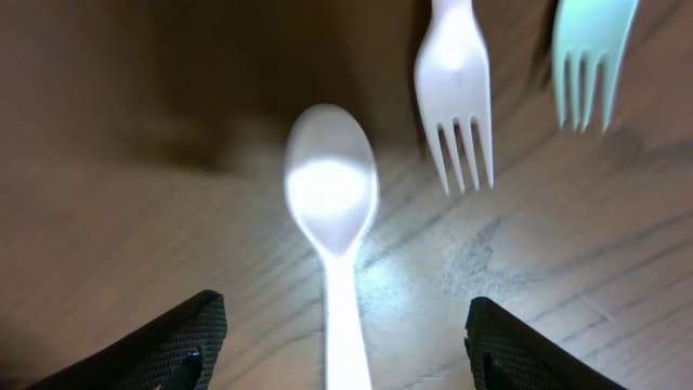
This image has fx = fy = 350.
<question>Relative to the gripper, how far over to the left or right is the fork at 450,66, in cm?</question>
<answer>3.6 centimetres to the right, more or less.</answer>
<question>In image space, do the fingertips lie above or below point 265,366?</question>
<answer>In the photo, the fingertips are above point 265,366.</answer>
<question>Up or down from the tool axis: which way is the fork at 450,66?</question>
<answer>To aim directly at the fork at 450,66, the end effector must shift, in its own frame, up.</answer>
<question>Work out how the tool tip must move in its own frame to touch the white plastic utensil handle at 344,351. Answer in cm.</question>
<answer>Go 0.1 centimetres to the right, 6.0 centimetres down and 4.3 centimetres forward.</answer>
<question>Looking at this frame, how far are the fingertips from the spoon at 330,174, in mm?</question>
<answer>Around 50 millimetres to the spoon at 330,174.</answer>
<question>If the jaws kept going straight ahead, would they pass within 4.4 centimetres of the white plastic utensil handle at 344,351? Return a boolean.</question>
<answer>False</answer>
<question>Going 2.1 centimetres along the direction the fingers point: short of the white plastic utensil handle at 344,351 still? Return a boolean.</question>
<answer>True</answer>
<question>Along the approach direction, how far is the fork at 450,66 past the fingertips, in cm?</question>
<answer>It's 5.4 centimetres.</answer>
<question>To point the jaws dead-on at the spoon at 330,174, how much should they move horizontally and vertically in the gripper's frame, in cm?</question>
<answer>To center the spoon at 330,174 on the tool axis, the gripper moves 0.4 centimetres to the left and 2.6 centimetres up.</answer>
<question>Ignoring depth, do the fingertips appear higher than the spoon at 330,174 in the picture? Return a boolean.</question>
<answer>False.</answer>
